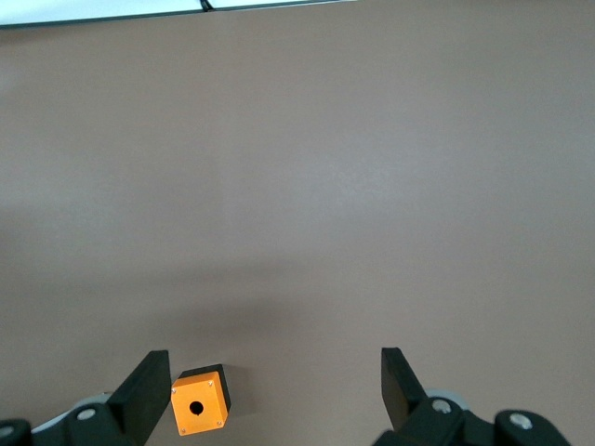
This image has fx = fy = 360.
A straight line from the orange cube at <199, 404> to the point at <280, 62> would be 0.571 m long.
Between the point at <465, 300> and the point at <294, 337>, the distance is 0.297 m.
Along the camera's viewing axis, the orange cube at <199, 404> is 0.566 m out.
